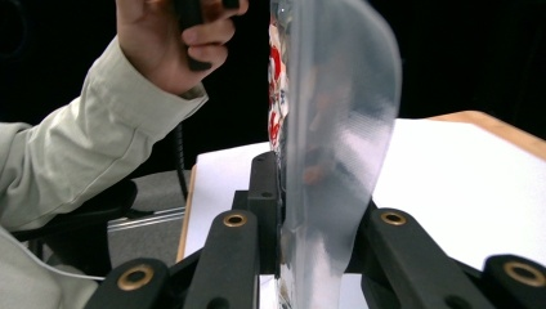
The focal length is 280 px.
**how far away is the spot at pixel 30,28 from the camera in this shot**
935 mm

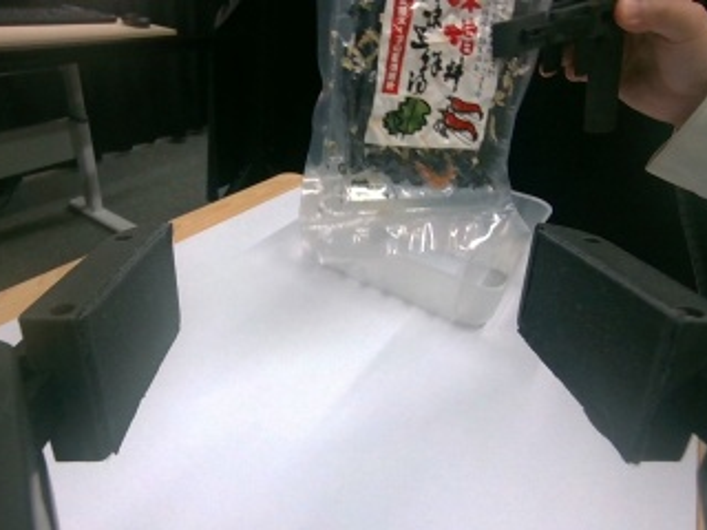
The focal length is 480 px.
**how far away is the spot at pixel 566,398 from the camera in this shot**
404 mm

